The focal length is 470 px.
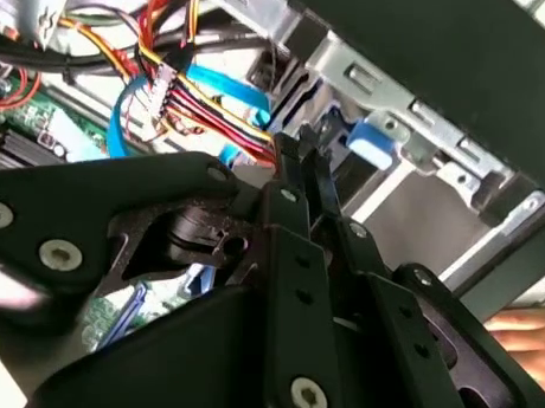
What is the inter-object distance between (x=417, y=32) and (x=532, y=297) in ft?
1.178

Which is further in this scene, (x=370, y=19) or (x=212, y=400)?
(x=370, y=19)

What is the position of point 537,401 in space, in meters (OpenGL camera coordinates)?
(0.052, -0.039, -0.093)

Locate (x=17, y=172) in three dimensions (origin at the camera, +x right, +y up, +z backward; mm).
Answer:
(-44, 6, -80)

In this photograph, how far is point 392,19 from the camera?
135mm

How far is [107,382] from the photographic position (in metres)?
0.061

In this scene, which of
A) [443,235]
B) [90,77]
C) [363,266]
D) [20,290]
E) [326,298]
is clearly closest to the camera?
[20,290]

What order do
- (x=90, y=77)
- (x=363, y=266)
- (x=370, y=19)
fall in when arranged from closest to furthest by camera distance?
(x=363, y=266)
(x=370, y=19)
(x=90, y=77)

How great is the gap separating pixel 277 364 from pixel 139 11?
0.280 metres

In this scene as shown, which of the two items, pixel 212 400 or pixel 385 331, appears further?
pixel 385 331

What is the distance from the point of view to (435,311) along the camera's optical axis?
11.2 centimetres

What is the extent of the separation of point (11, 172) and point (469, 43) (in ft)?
0.412

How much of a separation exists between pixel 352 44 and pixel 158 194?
0.255 feet

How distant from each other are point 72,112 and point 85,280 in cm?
27.9

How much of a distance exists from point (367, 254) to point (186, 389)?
0.067 m

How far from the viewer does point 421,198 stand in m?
0.270

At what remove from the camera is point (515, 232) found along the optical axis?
176mm

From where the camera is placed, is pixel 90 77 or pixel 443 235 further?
pixel 90 77

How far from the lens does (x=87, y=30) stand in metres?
0.238

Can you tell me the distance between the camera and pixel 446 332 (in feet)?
0.361

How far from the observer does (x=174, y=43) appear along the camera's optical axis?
9.36 inches

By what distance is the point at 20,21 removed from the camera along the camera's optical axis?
0.789 ft

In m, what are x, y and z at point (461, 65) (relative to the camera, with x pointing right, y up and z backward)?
(0.057, 0.042, -0.141)
